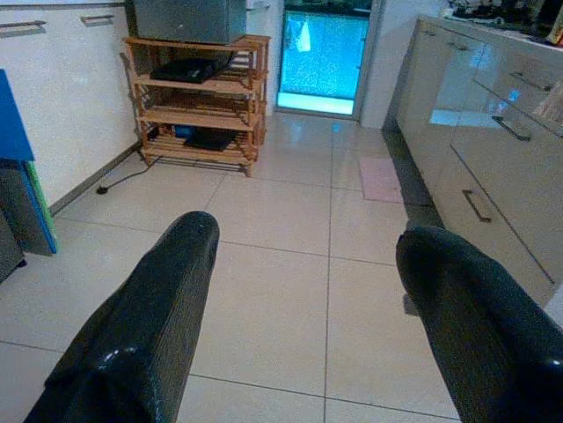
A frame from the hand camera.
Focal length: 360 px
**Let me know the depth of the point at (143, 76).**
155.9 centimetres.

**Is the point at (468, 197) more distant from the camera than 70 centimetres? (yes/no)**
Yes.

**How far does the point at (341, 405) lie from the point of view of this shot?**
87.2 centimetres.

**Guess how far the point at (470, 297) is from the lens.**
7.2 centimetres.

